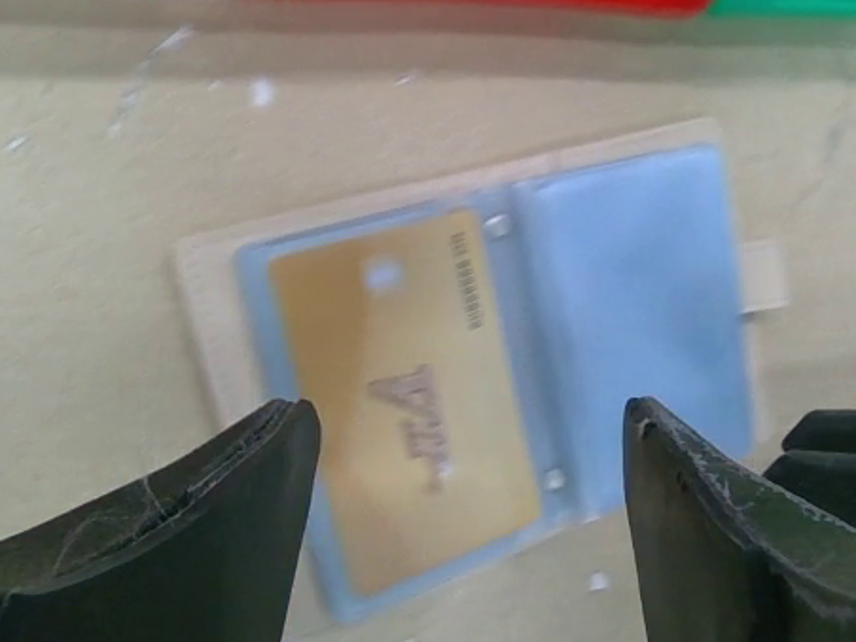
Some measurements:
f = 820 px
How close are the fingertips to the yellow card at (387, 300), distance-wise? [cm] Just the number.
6.6
